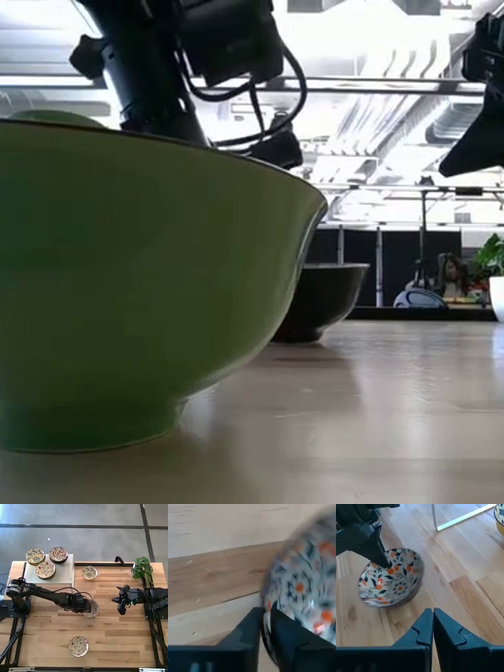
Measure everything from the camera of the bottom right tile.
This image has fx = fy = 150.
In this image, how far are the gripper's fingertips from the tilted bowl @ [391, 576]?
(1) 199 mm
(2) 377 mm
(1) 199 mm
